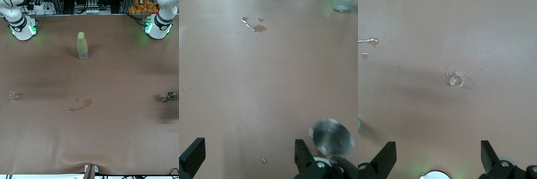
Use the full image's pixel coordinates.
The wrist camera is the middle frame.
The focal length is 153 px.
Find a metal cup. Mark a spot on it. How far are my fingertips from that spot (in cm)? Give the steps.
Where the fingertips would meet: pixel (250, 146), depth ≈ 16.4 cm
Metal cup: pixel (332, 136), depth ≈ 21.9 cm
Ahead = object depth - fingertip depth = 21.9 - 16.4 = 5.5 cm
Right of the fingertips ≈ 11.5 cm
Down from the fingertips ≈ 0.7 cm
Distance = sqrt(ahead^2 + right^2 + down^2) = sqrt(5.5^2 + 11.5^2 + 0.7^2) = 12.8 cm
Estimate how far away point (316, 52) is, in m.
0.48
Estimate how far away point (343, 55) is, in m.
0.45
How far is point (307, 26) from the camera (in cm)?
58.4
